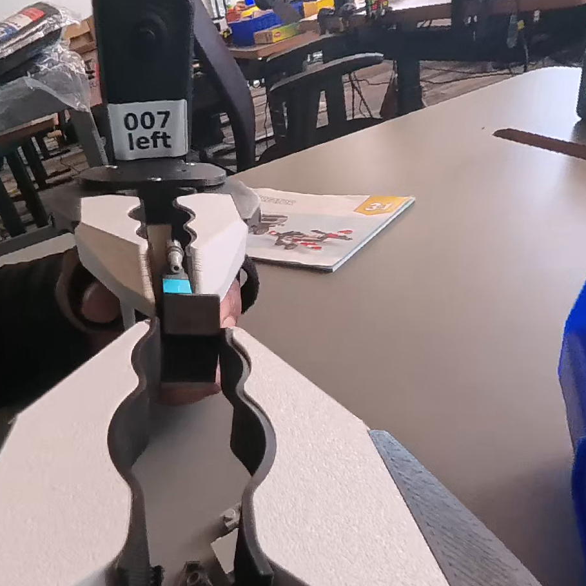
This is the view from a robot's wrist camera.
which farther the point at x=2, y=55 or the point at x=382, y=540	point at x=2, y=55
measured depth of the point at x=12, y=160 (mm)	3333
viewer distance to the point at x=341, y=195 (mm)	541
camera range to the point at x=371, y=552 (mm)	71
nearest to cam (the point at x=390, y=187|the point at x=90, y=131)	point at x=390, y=187
